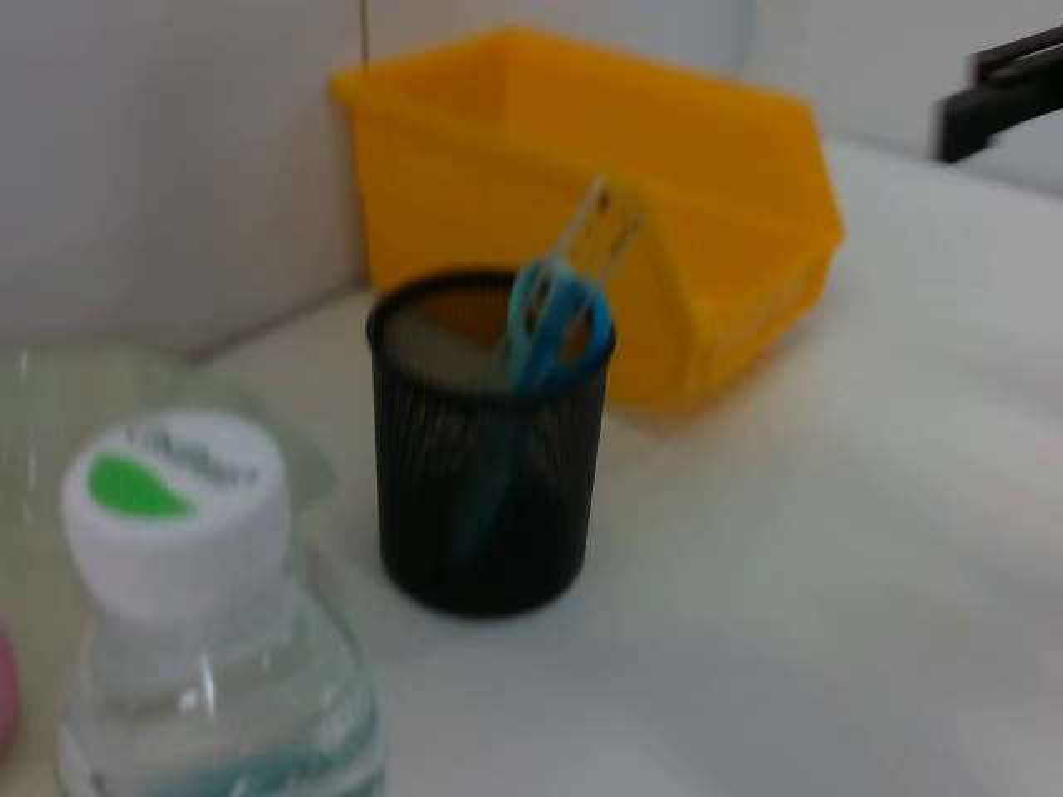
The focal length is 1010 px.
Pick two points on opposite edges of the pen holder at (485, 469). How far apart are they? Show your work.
Physical span ≈ 12.4 cm
Edge pixels: (491, 271), (491, 615)
Span in pixels = 615 - 271 = 344 px
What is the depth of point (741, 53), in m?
0.81
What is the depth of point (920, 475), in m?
0.45
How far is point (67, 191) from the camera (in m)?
0.40
